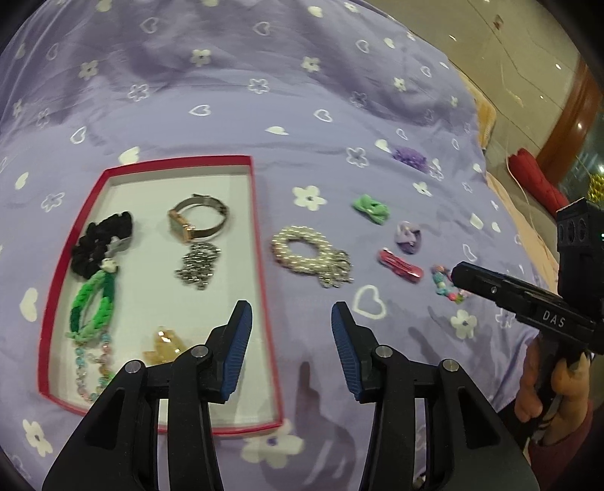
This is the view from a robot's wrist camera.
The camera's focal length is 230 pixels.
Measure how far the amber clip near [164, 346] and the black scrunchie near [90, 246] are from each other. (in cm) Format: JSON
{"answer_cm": 14.4}
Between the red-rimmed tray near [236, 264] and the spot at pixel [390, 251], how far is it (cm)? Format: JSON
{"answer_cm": 18.3}
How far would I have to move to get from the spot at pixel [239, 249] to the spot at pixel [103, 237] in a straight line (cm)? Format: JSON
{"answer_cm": 14.6}
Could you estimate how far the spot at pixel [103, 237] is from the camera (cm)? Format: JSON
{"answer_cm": 17.8}
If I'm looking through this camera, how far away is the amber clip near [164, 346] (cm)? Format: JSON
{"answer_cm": 13.6}
